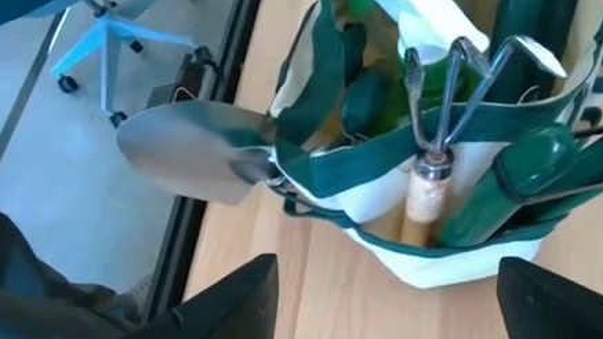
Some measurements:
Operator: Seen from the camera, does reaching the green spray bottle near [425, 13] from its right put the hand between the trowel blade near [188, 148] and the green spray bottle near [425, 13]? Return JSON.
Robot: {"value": "no"}
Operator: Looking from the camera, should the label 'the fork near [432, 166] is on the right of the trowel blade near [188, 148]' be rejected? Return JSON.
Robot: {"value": "no"}
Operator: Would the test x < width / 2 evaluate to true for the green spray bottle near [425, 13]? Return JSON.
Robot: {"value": "no"}
